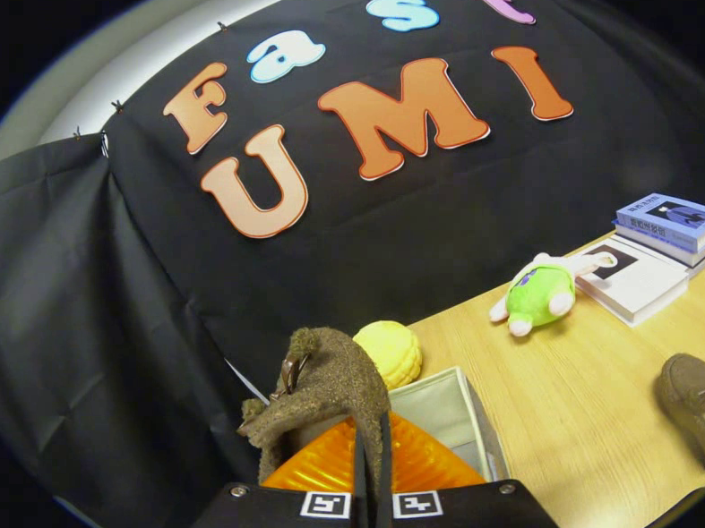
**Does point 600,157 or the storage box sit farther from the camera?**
point 600,157

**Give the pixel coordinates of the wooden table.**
601,406

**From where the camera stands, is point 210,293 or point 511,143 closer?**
point 511,143

